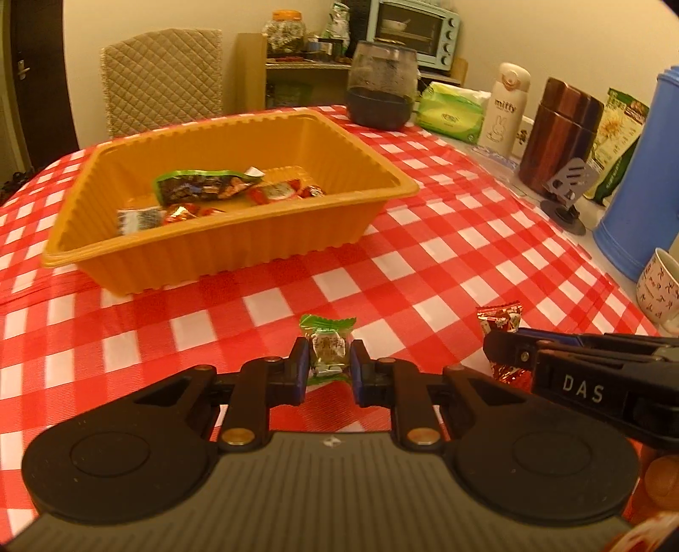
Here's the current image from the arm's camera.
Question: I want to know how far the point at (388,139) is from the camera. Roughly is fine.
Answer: 20 inches

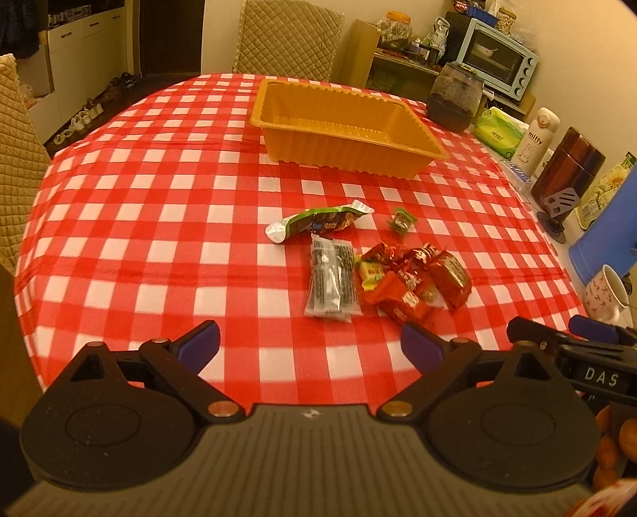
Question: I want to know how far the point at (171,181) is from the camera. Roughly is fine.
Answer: 14 inches

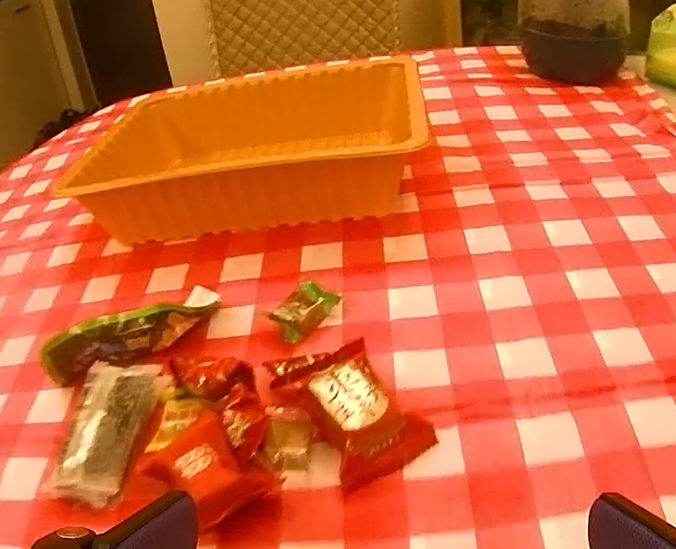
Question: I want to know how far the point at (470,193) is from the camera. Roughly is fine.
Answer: 18 inches

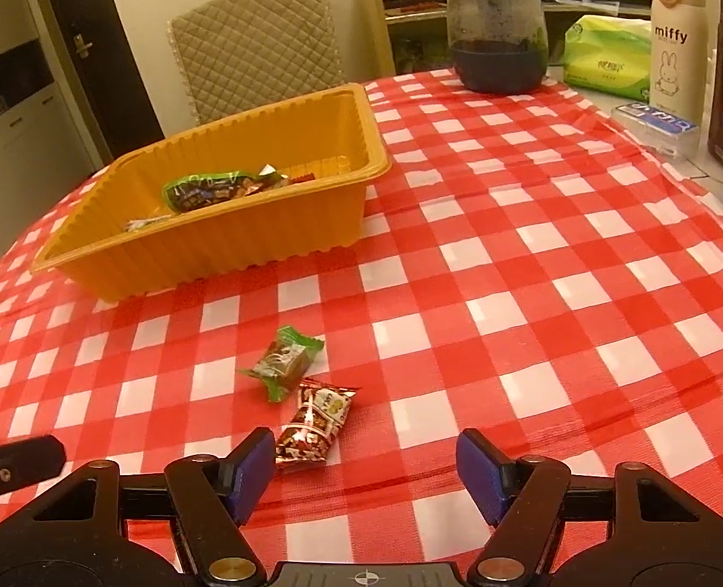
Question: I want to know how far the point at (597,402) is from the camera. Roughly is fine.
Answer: 8 inches

